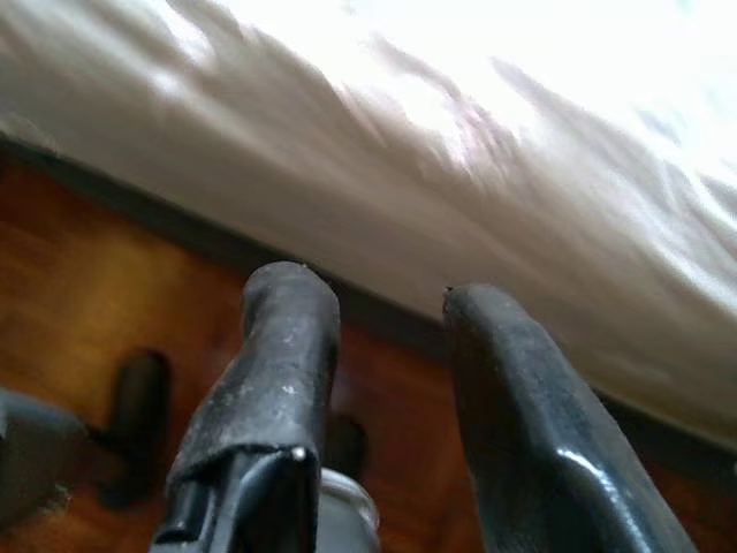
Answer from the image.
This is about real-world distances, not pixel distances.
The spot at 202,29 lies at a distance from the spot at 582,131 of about 21.4 centimeters.
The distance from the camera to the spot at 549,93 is 24.4 centimeters.
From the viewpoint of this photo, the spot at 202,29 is 24.9 centimeters away.
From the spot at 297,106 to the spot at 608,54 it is 17.4 centimeters.
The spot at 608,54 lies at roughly 24.8 centimeters from the camera.
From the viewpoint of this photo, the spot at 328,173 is 27.8 centimeters away.
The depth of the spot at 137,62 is 26.2 centimeters.
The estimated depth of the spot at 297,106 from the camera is 25.6 centimeters.
